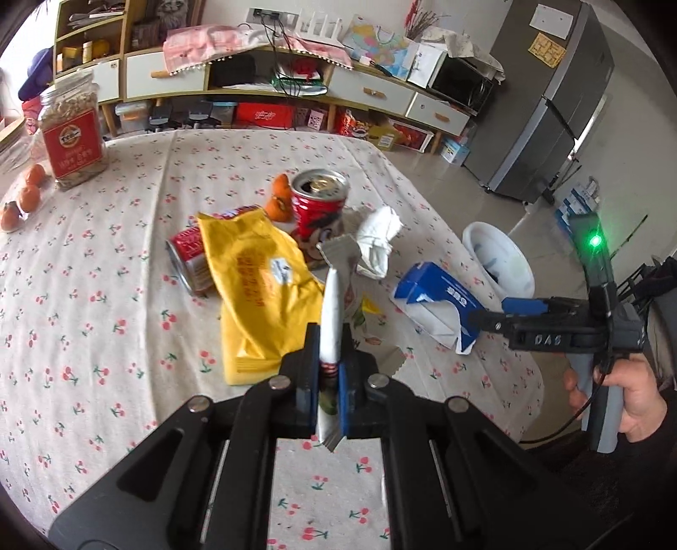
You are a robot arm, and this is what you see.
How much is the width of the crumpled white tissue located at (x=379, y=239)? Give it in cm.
3.5 cm
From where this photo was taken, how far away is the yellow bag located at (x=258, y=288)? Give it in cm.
16.6 cm
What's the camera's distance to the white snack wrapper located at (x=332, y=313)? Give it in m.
0.088 m
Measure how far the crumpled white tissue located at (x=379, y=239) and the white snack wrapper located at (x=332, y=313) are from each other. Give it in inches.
5.8 in
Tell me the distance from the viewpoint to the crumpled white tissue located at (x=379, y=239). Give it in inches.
8.8 in
